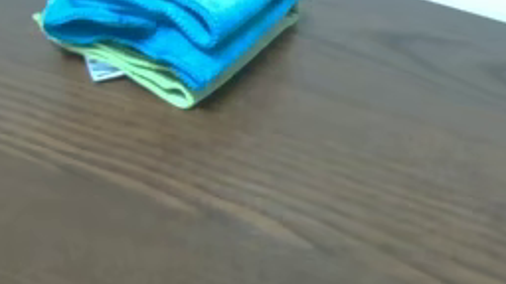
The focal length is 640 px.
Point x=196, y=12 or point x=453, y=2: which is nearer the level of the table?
point x=453, y=2
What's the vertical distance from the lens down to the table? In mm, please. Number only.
226
